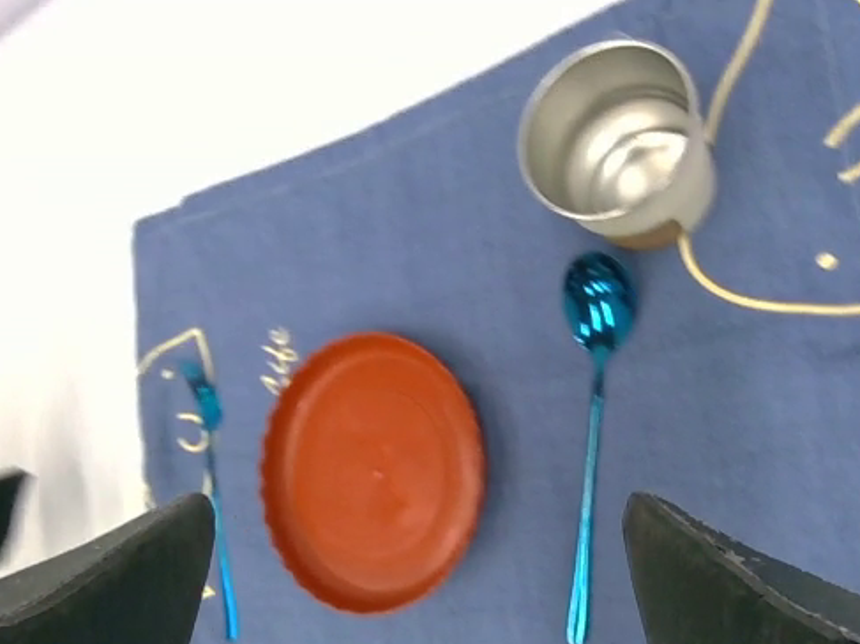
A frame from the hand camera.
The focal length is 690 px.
To grasp the metal cup, the gripper must open about 0.08 metres.
The Euclidean distance from the spoon at 601,300 to the metal cup at 613,147 measures 0.09 metres.
Along the camera's viewing axis, the metal cup is 0.36 metres out.
The blue placemat sits 0.32 metres from the camera.
